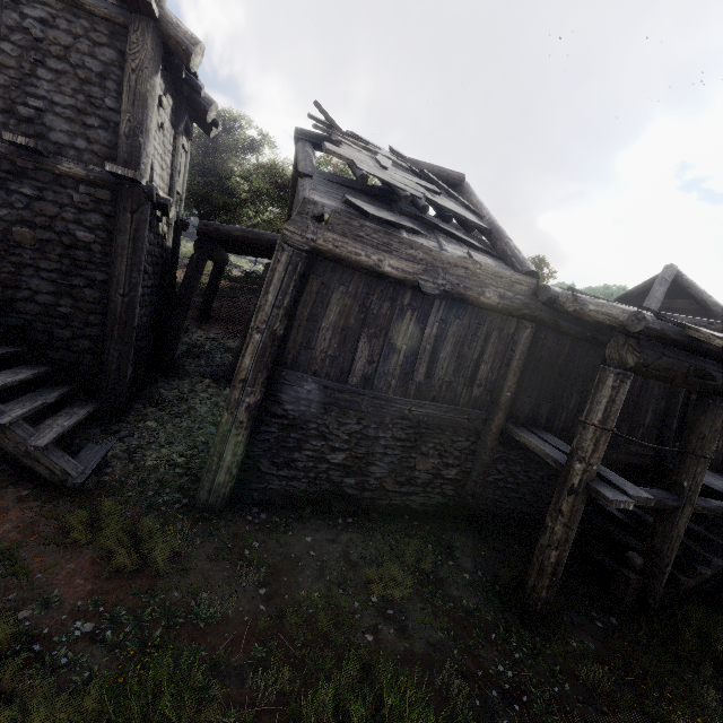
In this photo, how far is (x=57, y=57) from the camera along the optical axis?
6.46m

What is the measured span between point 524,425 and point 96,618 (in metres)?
7.53

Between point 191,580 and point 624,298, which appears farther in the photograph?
point 624,298

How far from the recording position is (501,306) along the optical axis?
7109mm

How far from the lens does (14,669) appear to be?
319cm

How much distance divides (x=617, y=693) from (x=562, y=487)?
256 cm

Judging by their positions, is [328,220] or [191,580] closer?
[191,580]

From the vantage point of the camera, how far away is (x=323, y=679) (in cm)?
369

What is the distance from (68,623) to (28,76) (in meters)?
8.69

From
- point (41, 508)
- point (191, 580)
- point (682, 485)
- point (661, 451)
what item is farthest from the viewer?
point (661, 451)

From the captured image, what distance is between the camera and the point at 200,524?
5773 millimetres

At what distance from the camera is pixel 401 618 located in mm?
5027

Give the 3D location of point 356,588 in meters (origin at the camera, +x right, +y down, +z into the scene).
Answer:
(-0.08, 3.40, 5.43)

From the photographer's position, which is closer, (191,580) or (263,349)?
(191,580)

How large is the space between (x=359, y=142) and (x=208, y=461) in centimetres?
781

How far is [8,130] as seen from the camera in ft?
21.1

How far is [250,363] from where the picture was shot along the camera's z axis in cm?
587

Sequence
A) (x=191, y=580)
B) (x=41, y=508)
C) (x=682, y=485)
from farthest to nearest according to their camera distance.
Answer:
(x=682, y=485) → (x=41, y=508) → (x=191, y=580)

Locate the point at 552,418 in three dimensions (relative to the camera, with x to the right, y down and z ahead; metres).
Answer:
(4.22, 1.26, 7.96)

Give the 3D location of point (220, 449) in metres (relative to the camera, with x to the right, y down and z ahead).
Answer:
(-2.32, 1.44, 5.96)

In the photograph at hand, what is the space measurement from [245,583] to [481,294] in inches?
243

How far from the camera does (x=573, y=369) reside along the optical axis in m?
7.90

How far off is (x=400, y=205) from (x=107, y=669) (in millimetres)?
8008
